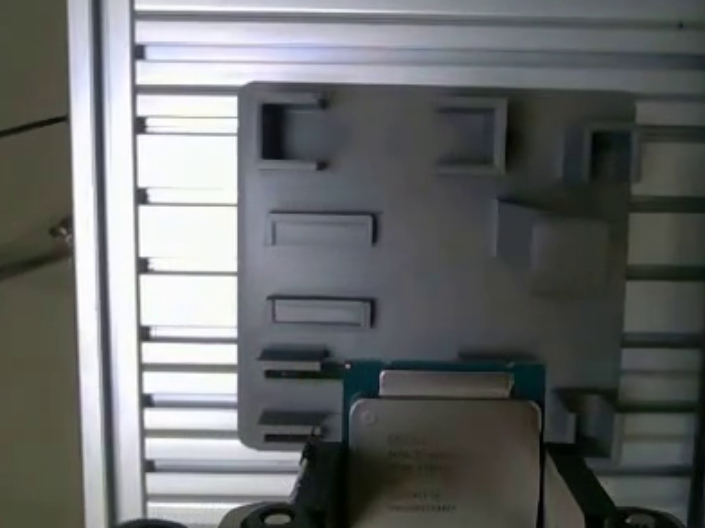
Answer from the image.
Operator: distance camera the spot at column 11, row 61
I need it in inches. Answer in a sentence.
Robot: From the viewpoint of this photo, the spot at column 11, row 61 is 47.4 inches away.
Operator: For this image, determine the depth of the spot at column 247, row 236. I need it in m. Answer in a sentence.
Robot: The distance between the lens and the spot at column 247, row 236 is 0.396 metres.
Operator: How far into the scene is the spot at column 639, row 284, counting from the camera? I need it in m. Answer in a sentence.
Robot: Along the camera's viewing axis, the spot at column 639, row 284 is 0.398 metres out.
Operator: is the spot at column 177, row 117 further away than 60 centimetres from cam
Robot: No.
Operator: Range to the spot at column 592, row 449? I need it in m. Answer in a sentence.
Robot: The spot at column 592, row 449 lies at roughly 0.372 metres from the camera.
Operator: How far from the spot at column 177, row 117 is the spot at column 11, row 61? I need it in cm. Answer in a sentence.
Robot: The vector from the spot at column 11, row 61 to the spot at column 177, row 117 has a length of 96.9 centimetres.
